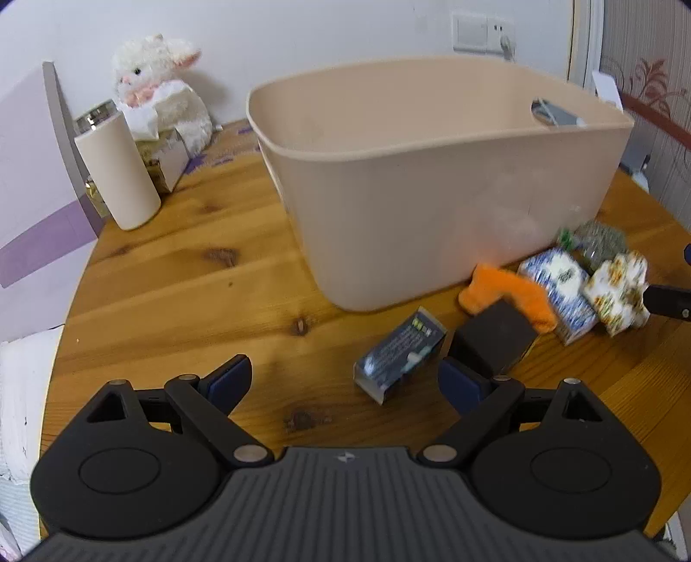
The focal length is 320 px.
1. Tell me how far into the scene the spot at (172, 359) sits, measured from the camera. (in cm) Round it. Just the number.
20
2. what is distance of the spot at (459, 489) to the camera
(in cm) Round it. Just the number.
5
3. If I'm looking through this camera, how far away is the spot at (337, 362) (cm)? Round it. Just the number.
19
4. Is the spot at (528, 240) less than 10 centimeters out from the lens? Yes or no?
No
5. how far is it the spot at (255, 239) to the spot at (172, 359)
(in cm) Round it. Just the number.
13
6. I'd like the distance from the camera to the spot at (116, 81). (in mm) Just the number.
329
